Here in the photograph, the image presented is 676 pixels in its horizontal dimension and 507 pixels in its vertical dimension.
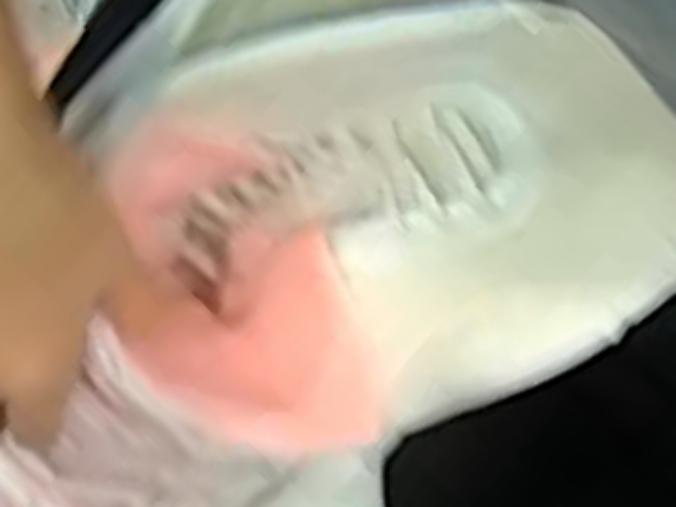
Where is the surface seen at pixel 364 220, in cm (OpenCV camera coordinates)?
(0.9, -1.2, 46.5)

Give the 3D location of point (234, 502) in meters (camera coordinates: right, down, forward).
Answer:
(-0.040, 0.096, 0.500)

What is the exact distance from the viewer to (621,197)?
1.399 ft

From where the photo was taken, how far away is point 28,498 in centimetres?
50.4

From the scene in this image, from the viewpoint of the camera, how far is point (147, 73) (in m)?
0.404

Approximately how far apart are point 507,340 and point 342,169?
84 mm

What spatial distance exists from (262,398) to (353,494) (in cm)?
7.3

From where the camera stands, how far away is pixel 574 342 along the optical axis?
43.9 centimetres

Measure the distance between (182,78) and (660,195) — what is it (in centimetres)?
15.3

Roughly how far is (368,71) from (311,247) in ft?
0.337

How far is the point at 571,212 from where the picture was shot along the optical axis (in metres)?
0.436

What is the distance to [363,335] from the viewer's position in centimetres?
46.3

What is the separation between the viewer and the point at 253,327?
1.609 feet

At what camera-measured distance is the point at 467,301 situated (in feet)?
1.484

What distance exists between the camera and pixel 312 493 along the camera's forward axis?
1.634 ft

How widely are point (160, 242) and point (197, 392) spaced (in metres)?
0.096

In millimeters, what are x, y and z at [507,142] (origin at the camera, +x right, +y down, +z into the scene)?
(55, -36, 435)
